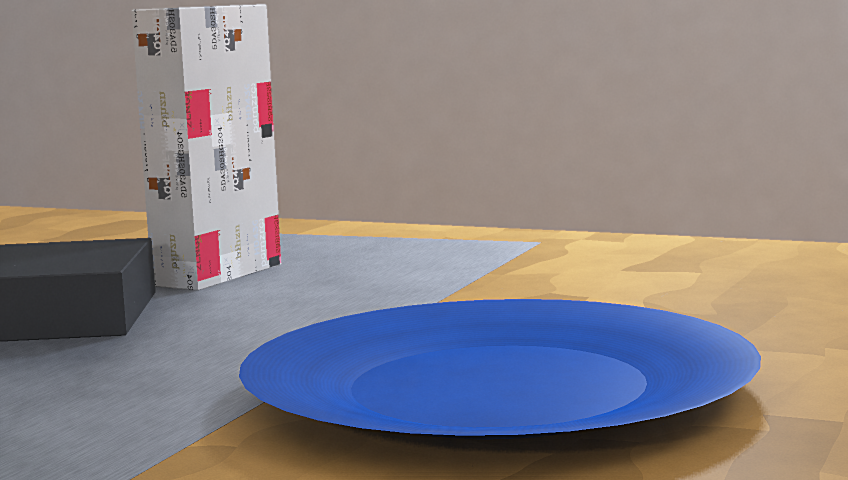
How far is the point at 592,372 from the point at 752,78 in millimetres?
3332

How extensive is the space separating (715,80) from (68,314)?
330.2 cm

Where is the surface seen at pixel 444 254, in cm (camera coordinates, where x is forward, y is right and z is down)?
(98.6, 1.5, 1.0)

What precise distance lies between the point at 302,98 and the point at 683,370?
3.831 meters

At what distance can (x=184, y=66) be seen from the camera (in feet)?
2.850

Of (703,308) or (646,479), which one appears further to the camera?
(703,308)

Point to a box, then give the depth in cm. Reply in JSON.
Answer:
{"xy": [207, 142], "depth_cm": 89.3}

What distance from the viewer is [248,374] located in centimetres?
62.1

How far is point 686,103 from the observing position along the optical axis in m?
3.918

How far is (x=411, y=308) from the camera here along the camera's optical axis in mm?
742

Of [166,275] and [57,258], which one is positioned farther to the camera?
[166,275]

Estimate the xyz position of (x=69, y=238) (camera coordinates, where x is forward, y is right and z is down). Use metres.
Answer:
(1.121, -0.289, -0.001)

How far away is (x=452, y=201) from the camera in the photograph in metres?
4.251

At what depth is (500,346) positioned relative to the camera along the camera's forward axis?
705mm

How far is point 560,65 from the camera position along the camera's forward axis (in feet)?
13.261

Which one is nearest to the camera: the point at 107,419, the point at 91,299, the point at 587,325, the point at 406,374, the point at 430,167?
the point at 107,419

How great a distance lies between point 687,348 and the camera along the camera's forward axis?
25.84 inches

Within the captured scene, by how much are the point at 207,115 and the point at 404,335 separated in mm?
257
